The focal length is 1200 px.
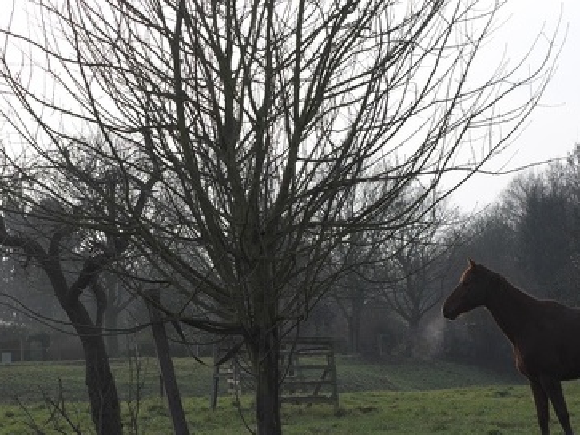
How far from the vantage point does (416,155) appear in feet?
25.6

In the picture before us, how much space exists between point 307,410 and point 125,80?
49.2 feet

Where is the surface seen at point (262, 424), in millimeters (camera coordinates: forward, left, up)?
(8157, 186, -1411)

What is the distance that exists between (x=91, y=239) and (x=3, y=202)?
81 centimetres

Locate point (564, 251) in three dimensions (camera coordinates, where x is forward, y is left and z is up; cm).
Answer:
(5070, -1140, -144)

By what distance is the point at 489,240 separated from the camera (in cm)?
6222

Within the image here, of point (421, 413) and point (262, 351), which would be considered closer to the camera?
point (262, 351)

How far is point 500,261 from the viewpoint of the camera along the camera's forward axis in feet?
202

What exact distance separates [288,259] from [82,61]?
1.81 meters

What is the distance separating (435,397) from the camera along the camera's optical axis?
24466 millimetres

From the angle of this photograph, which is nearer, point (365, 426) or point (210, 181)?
point (210, 181)

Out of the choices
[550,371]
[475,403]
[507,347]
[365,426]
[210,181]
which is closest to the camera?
[210,181]

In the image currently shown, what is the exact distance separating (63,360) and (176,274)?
127 feet

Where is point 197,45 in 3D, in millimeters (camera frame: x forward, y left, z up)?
(7335, 568, 1050)

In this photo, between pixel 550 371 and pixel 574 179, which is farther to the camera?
pixel 574 179

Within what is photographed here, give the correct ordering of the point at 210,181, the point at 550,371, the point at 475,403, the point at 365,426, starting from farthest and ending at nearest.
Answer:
the point at 475,403, the point at 365,426, the point at 550,371, the point at 210,181

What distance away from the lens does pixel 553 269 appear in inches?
2049

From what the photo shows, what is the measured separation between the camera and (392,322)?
57.1m

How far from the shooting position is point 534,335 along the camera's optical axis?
11.8m

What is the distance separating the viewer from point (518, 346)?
39.1ft

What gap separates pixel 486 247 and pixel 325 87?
55.3 metres

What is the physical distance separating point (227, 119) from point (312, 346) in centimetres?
1610

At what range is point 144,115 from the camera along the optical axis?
24.1 ft
